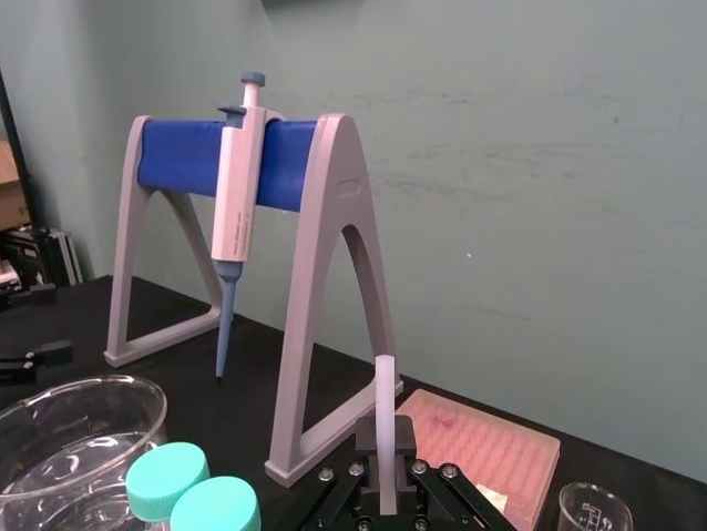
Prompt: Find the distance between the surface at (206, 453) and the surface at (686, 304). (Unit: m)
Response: About 0.580m apart.

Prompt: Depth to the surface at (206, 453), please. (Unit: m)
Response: Estimated at 0.371m.

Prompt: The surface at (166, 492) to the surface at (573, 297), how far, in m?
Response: Roughly 0.587m.

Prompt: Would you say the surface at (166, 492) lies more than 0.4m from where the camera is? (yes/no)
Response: no

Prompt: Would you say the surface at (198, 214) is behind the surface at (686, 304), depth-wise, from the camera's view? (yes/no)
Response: yes

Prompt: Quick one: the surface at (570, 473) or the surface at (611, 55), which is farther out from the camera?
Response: The surface at (611, 55) is further.

